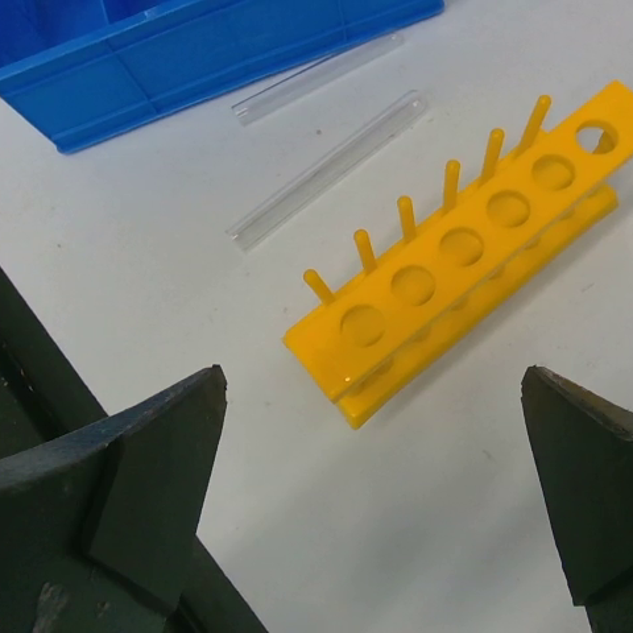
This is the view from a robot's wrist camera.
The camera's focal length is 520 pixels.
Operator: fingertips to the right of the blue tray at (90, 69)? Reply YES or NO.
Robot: YES
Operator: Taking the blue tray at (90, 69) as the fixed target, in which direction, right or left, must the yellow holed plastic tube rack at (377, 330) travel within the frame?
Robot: Left
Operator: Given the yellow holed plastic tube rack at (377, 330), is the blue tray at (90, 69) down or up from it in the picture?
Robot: Up
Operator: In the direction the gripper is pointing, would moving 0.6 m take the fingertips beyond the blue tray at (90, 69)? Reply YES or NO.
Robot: YES
